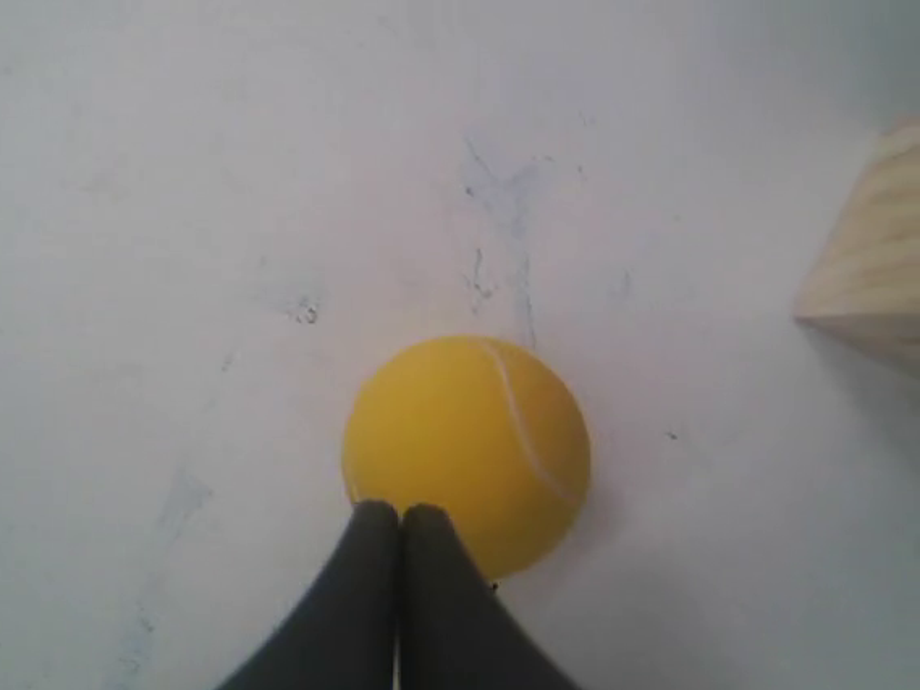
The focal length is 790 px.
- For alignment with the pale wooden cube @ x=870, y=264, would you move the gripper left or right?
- Right
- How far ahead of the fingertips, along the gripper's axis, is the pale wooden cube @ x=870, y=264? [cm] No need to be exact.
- Around 9 centimeters
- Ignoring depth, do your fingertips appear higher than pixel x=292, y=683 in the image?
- Yes
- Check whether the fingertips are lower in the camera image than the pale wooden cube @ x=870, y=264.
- Yes
